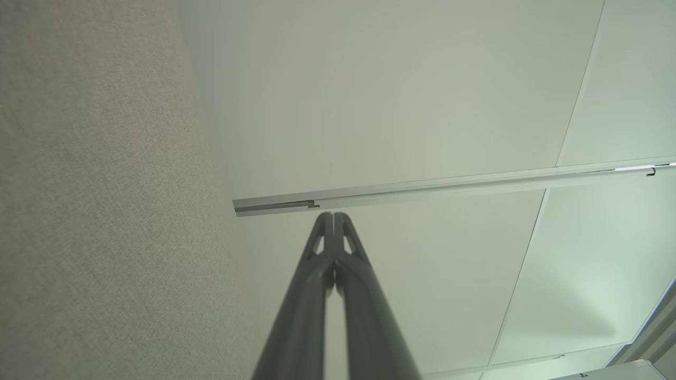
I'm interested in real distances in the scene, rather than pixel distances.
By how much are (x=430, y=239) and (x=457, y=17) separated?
0.649 m

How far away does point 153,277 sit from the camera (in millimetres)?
211

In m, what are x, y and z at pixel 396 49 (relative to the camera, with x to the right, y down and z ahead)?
(0.141, -0.374, 0.628)

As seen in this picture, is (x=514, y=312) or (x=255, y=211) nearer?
(x=255, y=211)

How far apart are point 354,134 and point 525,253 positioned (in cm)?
81.2

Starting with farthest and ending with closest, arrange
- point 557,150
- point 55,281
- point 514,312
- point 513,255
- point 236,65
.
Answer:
point 514,312
point 513,255
point 557,150
point 236,65
point 55,281

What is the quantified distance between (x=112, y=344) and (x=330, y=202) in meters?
0.665

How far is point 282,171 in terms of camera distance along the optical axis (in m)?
0.742

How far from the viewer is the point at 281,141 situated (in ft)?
2.300

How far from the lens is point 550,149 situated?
30.72 inches

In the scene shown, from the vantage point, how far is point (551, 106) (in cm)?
72.1

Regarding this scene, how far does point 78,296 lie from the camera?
145mm

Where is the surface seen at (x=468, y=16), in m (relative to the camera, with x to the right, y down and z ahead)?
(0.310, -0.444, 0.603)

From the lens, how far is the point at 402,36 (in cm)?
61.5

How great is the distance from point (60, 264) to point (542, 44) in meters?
0.958

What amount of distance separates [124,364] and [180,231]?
119mm

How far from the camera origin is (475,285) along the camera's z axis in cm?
102.3

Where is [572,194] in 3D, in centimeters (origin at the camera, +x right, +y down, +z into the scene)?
(79.9, -2.3, 86.1)

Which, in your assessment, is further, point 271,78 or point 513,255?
point 513,255

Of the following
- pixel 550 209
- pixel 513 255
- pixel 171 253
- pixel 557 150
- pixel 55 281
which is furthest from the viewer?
pixel 513 255

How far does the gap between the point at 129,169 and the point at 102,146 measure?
27 mm

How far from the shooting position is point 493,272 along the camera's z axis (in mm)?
1002
